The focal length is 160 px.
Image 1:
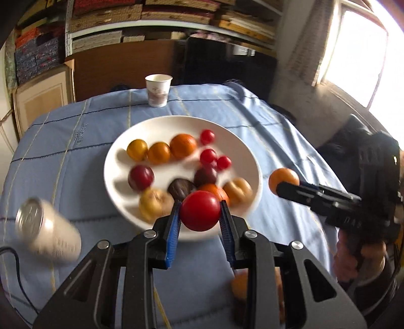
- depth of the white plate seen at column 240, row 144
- About 30.4 centimeters
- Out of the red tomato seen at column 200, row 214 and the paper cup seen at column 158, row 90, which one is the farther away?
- The paper cup
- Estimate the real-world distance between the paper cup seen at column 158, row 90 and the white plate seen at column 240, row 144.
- About 25.8 centimeters
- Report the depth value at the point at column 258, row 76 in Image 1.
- About 126.3 centimeters
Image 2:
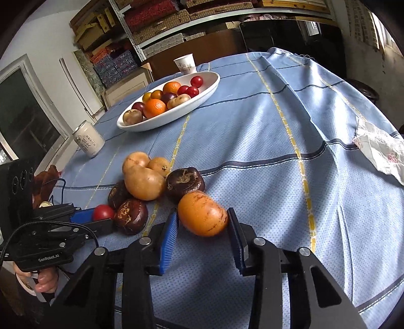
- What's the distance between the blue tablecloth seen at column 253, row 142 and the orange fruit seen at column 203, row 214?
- About 11.7 centimeters
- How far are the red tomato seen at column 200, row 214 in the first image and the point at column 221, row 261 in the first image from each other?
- About 12.5 centimeters
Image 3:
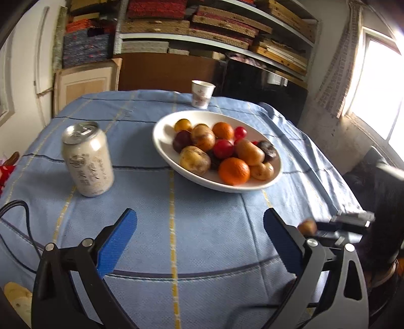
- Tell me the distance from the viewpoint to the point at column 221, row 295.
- About 12.5 centimeters
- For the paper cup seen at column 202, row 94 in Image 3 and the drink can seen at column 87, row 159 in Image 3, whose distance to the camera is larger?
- The paper cup
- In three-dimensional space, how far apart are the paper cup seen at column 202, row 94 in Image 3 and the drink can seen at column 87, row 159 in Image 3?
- About 40.9 centimeters
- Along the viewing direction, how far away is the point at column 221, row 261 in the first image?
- About 18.1 centimeters
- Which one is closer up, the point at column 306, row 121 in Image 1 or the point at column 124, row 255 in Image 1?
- The point at column 124, row 255 in Image 1
